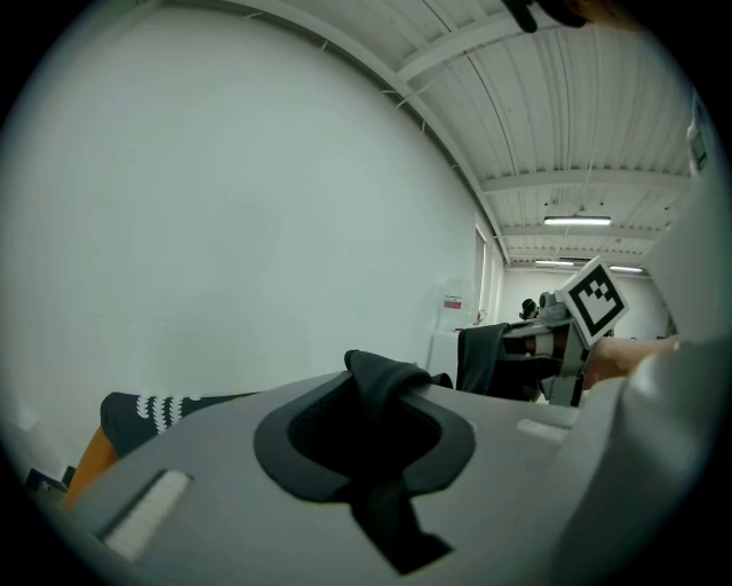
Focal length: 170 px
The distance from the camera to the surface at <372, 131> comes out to 892 mm.
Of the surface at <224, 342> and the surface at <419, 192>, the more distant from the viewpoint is the surface at <419, 192>.
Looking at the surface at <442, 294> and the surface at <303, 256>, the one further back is the surface at <442, 294>.
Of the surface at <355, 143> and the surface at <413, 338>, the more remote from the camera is the surface at <413, 338>.
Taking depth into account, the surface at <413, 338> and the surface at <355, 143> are 1383 mm apart.
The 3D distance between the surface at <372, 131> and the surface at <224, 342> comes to 1409 mm.
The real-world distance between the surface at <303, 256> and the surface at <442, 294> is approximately 1276 mm.
